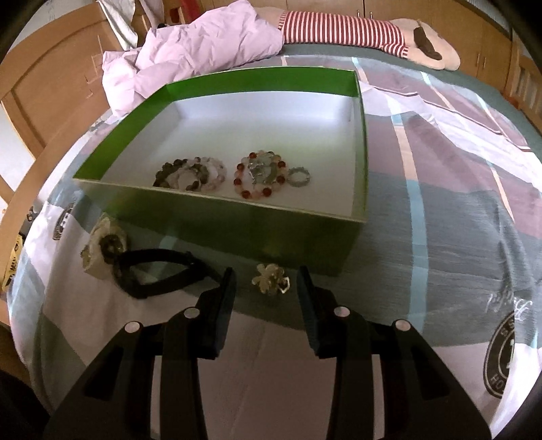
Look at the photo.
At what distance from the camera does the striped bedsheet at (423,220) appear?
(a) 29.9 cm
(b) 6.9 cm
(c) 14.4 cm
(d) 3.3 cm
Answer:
c
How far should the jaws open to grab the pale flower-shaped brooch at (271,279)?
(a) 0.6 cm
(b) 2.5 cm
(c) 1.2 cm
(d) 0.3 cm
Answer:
b
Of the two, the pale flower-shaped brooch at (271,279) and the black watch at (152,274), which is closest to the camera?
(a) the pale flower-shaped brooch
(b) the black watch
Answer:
a
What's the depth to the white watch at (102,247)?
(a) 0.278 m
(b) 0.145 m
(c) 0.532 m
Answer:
b
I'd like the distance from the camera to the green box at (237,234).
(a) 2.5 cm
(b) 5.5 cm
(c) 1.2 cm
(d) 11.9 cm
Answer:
d
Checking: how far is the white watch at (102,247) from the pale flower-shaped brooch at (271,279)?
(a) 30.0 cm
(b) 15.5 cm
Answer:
b
